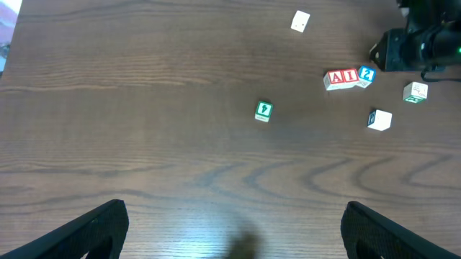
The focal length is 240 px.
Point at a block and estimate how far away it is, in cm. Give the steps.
Position in the image: (379, 118)
Edge pixels: (378, 129), (381, 111)
Span in pixels = sqrt((381 - 378)^2 + (129 - 111)^2) = 18 px
Physical span ≈ 3.7 cm
Depth = focal length * physical span / span in pixels = 240 * 3.7 / 18 = 49.3 cm
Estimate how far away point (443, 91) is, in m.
0.492
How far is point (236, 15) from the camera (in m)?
0.572
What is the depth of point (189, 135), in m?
0.498
